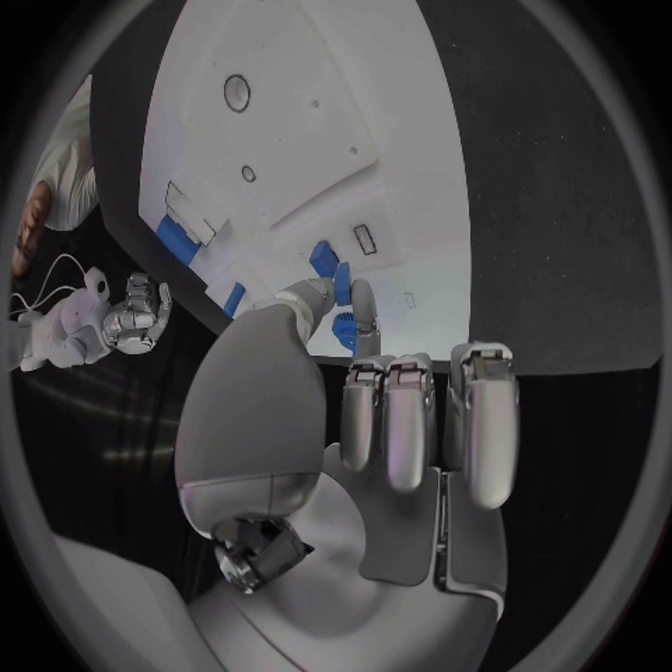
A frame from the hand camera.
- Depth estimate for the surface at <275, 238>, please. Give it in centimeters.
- 17.1 centimeters
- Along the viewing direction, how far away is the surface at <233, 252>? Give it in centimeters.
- 20.1 centimeters
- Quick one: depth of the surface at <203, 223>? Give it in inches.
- 5.9 inches
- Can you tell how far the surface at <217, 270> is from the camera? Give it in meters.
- 0.236 meters
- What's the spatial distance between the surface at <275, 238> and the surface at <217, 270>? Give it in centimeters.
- 13.0 centimeters
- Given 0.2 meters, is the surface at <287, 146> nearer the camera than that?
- yes
